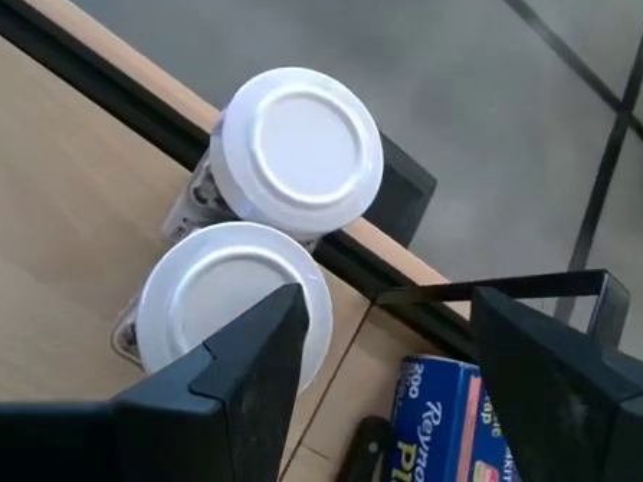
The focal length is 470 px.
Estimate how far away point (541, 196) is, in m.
1.538
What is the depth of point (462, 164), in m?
1.412
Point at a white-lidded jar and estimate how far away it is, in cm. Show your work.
Position in the image: (286, 174)
Endpoints: (212, 138), (360, 216)
Span in pixels = √((360 - 212)² + (216 - 138)²) = 167 px
Physical span ≈ 4.2 cm
Distance = focal length · physical span / span in pixels = 470 · 4.2 / 167 = 11.8 cm
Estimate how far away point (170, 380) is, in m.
0.063
